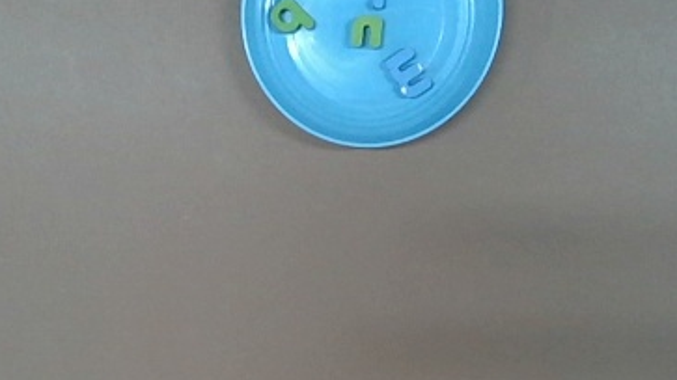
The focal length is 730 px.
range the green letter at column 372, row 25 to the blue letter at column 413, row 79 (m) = 0.053
